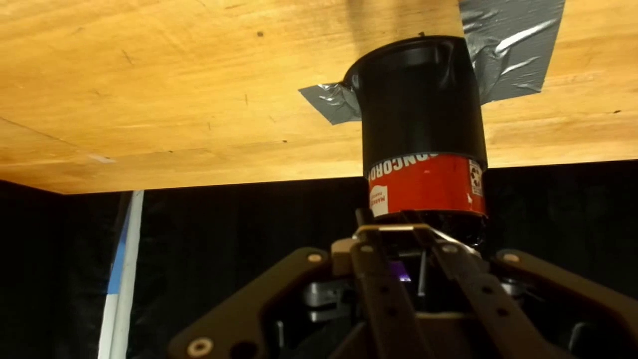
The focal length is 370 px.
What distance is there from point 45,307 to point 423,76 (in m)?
0.878

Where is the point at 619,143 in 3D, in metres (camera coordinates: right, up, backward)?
(0.317, 0.040, -0.388)

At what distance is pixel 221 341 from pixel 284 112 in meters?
0.247

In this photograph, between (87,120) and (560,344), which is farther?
(87,120)

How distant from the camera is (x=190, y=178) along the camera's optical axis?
1.710 ft

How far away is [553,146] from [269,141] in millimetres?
304

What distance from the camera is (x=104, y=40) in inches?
8.45

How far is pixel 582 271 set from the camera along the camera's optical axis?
24.69 inches

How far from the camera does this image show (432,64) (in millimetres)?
220

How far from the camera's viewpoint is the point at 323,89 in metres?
0.272

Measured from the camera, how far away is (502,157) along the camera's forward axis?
43.1cm

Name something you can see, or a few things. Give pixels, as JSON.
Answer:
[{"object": "band", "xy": [397, 228]}]

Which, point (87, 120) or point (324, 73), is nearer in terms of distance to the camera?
point (324, 73)

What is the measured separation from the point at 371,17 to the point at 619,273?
2.214 feet

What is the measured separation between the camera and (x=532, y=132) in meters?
0.358

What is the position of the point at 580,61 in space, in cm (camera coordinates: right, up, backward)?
(16.9, 7.8, -23.9)

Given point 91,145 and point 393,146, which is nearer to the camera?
point 393,146

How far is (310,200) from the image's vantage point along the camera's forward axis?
0.766m
